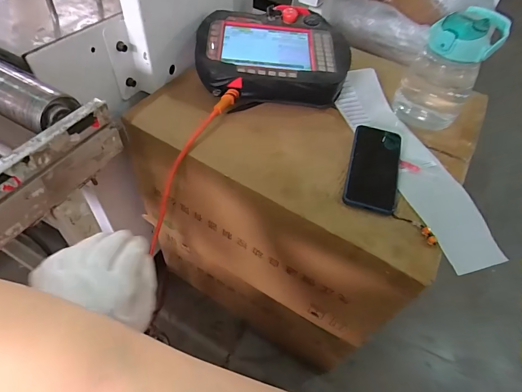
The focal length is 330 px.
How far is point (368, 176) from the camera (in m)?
0.510
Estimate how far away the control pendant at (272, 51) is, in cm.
62.9
